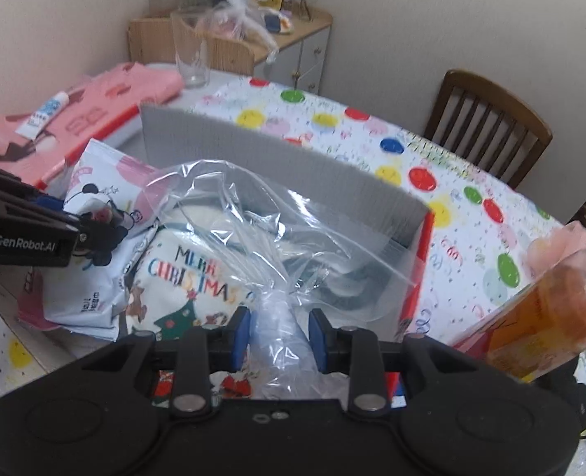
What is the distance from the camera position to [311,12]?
84.0cm

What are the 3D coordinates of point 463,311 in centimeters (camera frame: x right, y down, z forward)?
(17.9, 7.6, 27.8)

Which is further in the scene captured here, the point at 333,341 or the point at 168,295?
the point at 168,295

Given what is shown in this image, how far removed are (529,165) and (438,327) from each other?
0.972m

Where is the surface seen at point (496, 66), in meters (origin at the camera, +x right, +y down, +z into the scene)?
(0.694, -0.577, 0.745)

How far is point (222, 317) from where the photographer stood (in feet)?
0.689

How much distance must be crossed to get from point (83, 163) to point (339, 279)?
7.26 inches

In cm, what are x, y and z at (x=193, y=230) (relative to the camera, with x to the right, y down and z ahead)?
(-6.6, -0.5, 19.8)

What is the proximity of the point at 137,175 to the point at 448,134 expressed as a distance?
3.636 feet

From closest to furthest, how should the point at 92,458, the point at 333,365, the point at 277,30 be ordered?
the point at 92,458
the point at 333,365
the point at 277,30

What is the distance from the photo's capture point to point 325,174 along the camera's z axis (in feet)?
0.747

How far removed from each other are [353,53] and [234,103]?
0.737 metres

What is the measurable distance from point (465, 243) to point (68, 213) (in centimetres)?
39.3

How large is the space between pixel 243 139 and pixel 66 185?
0.152 metres

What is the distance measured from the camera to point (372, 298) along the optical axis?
19.1cm

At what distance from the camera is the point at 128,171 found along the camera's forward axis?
0.188 metres

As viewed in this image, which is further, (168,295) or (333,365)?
(168,295)

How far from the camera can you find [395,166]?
402mm

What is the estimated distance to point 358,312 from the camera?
192mm

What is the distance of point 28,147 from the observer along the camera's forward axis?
33.1 centimetres

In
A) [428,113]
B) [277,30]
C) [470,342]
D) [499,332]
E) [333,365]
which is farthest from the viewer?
[428,113]

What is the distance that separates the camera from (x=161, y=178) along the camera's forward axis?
0.636ft

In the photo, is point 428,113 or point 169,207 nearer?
point 169,207
